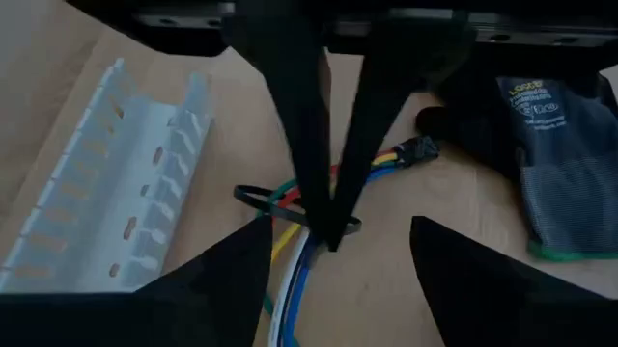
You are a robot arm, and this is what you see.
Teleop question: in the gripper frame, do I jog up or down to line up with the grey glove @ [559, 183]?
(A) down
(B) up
(A) down

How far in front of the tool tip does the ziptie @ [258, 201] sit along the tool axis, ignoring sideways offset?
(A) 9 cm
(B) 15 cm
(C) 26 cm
(A) 9 cm

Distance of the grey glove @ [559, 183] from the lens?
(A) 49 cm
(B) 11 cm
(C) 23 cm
(C) 23 cm

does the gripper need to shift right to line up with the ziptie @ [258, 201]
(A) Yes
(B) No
(B) No

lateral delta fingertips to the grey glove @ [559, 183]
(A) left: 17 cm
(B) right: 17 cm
(B) right: 17 cm

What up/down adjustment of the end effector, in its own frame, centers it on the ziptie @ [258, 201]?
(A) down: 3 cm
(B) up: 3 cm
(A) down: 3 cm

